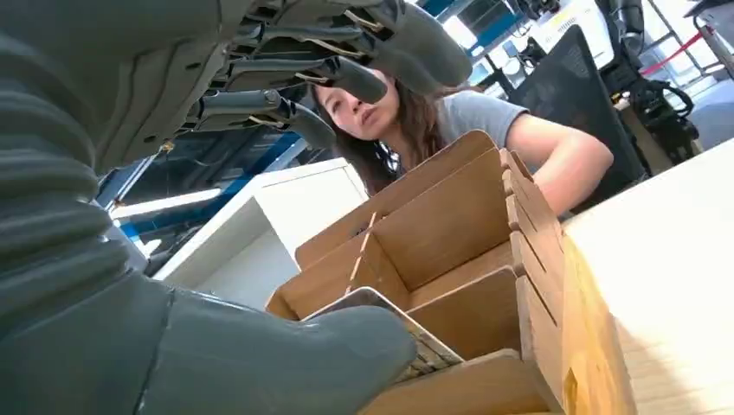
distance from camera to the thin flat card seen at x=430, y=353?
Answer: 109 mm
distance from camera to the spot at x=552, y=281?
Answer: 141 mm
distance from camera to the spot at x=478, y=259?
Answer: 234 mm
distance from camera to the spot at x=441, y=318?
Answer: 143 mm
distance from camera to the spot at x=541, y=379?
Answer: 93 mm
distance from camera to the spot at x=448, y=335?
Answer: 144 mm
